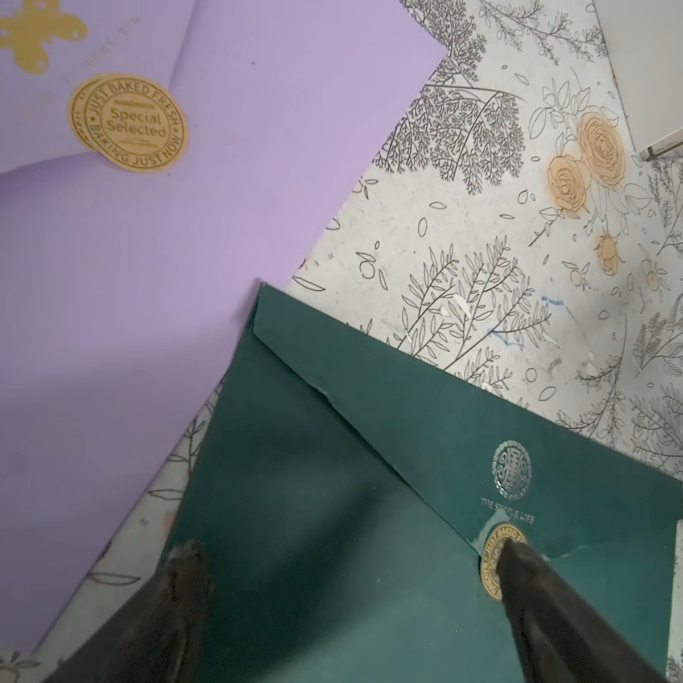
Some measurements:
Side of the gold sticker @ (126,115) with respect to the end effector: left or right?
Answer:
left
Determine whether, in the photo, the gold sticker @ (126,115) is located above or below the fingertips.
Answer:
above
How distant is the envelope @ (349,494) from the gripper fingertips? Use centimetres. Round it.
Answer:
2
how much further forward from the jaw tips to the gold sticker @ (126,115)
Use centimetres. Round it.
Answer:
5
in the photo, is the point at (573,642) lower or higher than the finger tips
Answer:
lower
